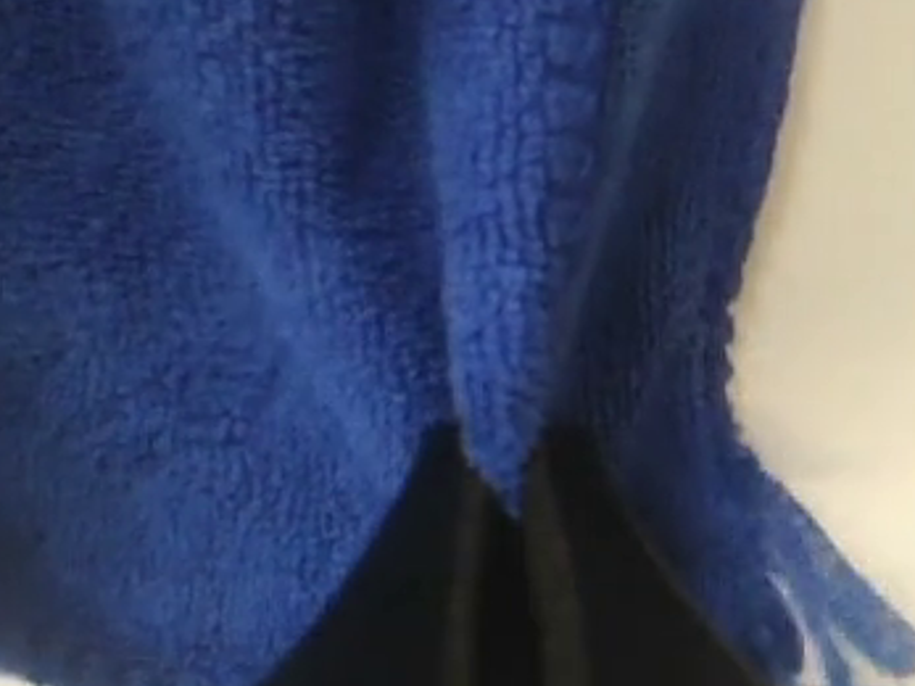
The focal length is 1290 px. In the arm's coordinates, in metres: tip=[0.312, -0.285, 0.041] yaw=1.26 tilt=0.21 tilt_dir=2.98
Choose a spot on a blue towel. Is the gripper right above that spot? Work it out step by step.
Blue towel: at (222, 30)
Going straight down, the gripper lands at: (508, 432)
Offset right in the picture ≈ -0.027 m
Offset up in the picture ≈ 0.044 m
Picture right, in the arm's axes = (cos(yaw), sin(yaw)) = (cos(1.26), sin(1.26)) = (0.306, 0.952)
Picture up, in the arm's axes = (-sin(yaw), cos(yaw)) = (-0.952, 0.306)
Move = offset right × picture right + offset up × picture up = -0.027 × (0.306, 0.952) + 0.044 × (-0.952, 0.306) = (-0.050, -0.012) m
Goal = tip + move = (0.312, -0.285) + (-0.050, -0.012) = (0.262, -0.297) m
Length of the move = √((-0.050)² + (-0.012)²) = 0.051 m
Lined up (within 0.02 m)? 0.051 ≥ 0.02, so no
